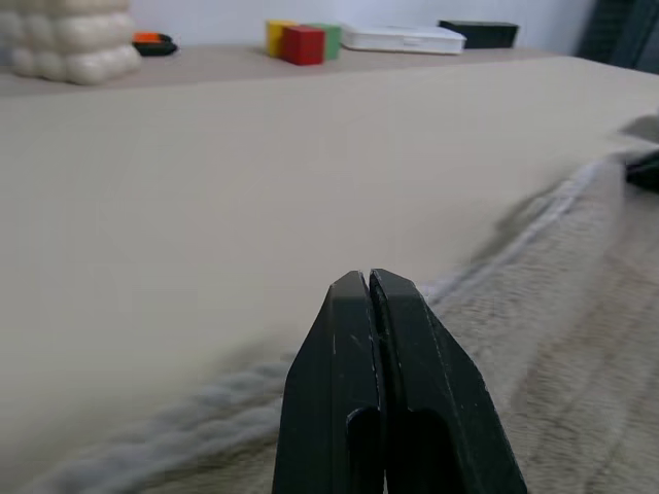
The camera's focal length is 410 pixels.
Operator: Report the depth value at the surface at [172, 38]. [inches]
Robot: 20.8 inches.
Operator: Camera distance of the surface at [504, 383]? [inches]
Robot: 4.5 inches.
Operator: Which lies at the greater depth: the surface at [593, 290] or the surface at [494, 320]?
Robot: The surface at [593, 290].
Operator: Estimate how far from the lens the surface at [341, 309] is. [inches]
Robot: 3.1 inches.
